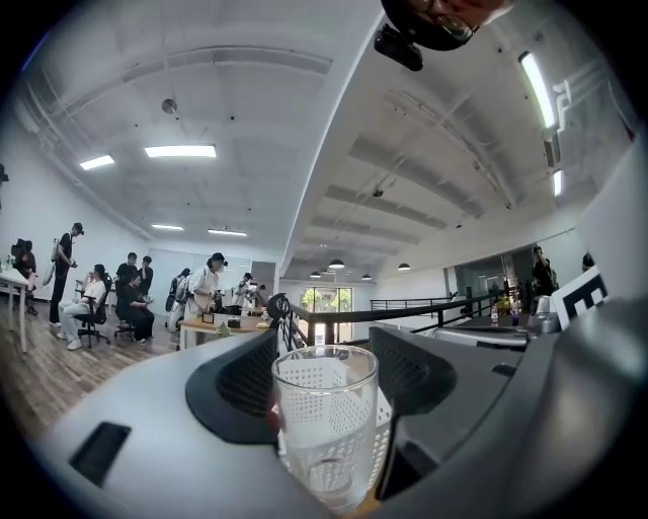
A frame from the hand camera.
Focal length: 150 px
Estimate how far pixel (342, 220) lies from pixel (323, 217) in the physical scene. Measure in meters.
0.720 meters
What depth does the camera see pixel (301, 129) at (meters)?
2.177 meters
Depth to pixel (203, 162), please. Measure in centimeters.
256.7 centimeters
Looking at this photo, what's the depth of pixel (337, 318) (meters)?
1.158 meters
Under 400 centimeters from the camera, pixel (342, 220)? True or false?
False
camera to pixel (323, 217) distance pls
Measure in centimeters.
528.4 centimeters
